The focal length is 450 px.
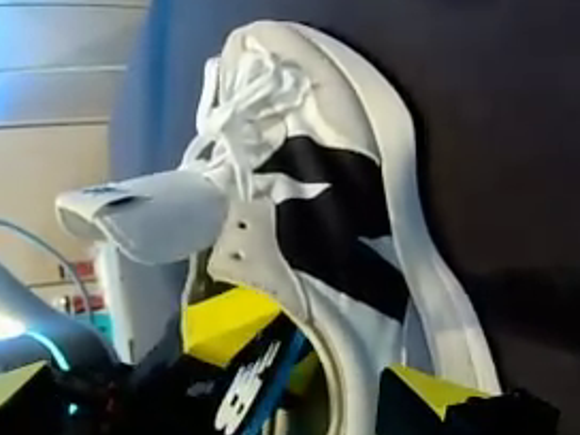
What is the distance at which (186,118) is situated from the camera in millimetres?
526

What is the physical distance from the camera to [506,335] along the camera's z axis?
18.6 cm

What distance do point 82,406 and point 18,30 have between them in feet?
8.445

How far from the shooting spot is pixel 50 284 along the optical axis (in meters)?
2.023

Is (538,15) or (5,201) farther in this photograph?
(5,201)

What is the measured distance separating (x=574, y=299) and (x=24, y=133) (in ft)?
7.690

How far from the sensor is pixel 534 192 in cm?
17.1

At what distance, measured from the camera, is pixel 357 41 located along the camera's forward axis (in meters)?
0.257

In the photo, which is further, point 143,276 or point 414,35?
point 143,276

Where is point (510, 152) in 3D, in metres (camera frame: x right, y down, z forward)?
(0.097, -0.027, 0.179)

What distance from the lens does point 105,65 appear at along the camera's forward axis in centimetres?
228.0

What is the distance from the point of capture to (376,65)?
245 millimetres

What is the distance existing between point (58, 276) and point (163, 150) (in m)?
1.754

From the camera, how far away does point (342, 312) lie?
169mm

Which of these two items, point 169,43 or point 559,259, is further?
point 169,43

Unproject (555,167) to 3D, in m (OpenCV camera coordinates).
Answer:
(0.109, -0.019, 0.160)

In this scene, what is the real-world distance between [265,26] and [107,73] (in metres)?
2.292

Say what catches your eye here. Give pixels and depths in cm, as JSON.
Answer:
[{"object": "shoe", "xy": [316, 235], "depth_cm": 18.0}]
